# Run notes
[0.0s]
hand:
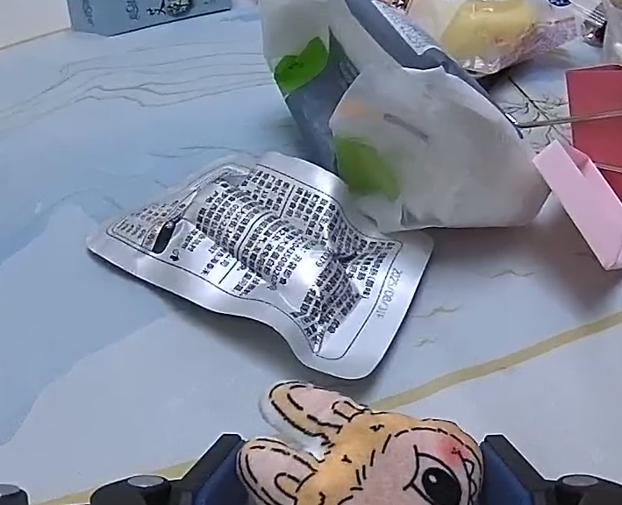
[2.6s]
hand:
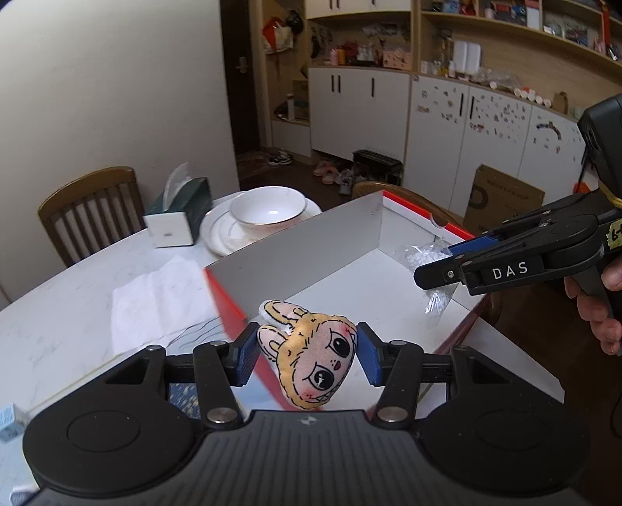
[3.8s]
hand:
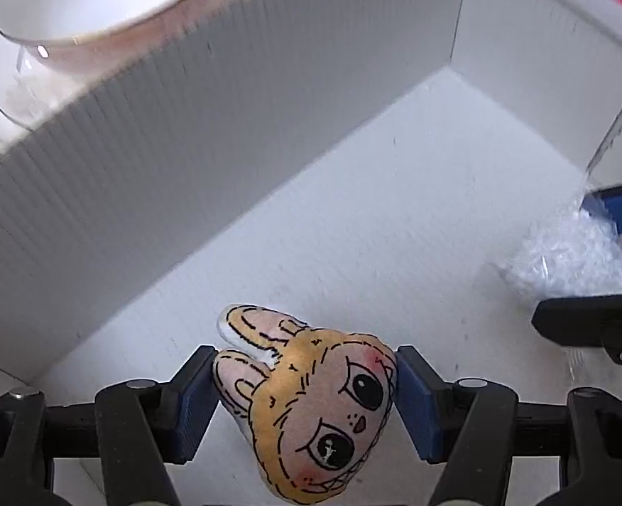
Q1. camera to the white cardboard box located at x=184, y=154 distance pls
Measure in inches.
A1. 7.3 in

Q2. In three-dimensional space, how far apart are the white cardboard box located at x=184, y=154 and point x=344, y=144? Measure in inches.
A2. 3.8 in

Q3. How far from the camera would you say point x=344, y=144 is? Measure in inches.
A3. 10.2 in

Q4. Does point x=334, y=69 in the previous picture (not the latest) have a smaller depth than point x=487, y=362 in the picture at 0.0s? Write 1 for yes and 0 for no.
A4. 0

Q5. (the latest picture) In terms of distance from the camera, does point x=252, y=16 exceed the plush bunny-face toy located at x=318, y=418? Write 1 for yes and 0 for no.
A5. 1

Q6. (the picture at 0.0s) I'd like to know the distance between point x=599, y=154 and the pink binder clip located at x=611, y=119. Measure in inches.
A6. 0.6 in

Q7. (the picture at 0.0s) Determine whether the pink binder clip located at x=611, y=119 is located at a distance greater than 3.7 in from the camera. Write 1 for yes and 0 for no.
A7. 1

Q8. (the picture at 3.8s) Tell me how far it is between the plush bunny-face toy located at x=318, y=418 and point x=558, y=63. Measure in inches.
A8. 7.6 in

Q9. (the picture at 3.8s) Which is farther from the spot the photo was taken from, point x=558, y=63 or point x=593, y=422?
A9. Point x=558, y=63

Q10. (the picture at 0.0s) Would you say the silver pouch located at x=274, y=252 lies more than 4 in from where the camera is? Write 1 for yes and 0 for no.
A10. 1

